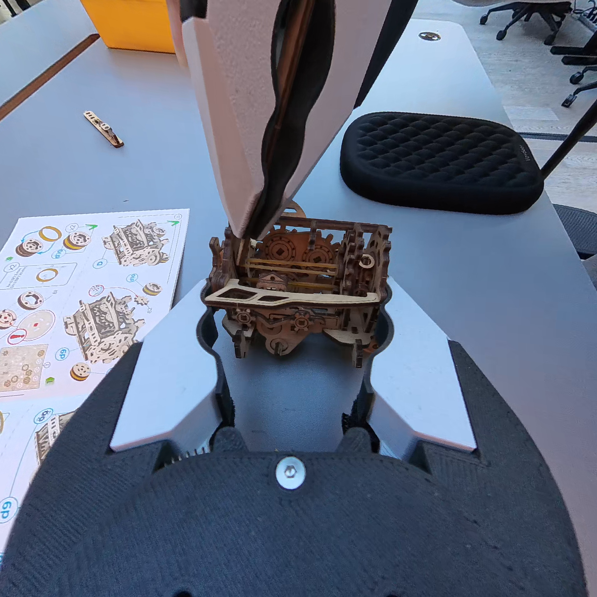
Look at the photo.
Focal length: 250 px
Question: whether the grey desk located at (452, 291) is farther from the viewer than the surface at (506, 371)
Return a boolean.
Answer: True

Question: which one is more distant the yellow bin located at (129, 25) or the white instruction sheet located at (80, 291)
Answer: The yellow bin

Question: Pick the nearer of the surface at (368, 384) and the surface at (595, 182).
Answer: The surface at (368, 384)

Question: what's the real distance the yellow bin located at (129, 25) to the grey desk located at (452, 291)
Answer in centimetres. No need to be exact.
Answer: Around 53 centimetres

